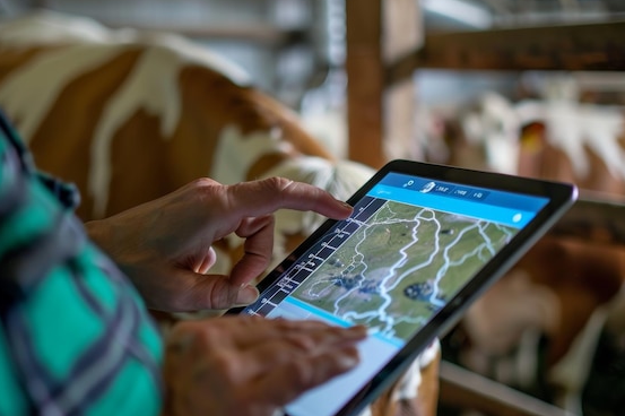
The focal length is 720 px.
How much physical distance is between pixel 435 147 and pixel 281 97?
148 cm

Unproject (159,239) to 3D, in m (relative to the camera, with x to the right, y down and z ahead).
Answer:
(-0.10, 0.02, 0.47)

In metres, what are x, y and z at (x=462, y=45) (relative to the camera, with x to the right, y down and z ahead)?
(0.22, -0.23, 1.04)

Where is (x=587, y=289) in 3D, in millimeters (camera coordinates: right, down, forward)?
(690, 206, 1811)

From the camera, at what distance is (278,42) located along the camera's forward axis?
2936mm

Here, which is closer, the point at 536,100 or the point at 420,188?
the point at 420,188

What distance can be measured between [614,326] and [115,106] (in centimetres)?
154

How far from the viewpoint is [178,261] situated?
471 millimetres

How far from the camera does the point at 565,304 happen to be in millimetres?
1803

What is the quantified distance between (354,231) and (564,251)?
1526 millimetres

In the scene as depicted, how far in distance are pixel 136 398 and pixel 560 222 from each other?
33.0 inches

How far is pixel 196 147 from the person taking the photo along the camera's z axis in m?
0.91

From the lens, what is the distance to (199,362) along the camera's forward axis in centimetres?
30

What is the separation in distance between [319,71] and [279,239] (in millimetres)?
2578

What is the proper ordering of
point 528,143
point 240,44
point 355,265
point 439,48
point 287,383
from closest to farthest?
point 287,383
point 355,265
point 439,48
point 528,143
point 240,44

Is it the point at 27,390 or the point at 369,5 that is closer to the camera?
the point at 27,390

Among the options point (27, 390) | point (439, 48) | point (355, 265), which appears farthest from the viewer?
point (439, 48)

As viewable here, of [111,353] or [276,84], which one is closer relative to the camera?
[111,353]

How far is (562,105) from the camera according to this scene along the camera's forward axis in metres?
2.88

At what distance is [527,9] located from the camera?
13.9 feet

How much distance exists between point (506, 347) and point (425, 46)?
1079 millimetres

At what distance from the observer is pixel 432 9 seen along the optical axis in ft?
17.6

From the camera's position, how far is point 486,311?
1.89 metres
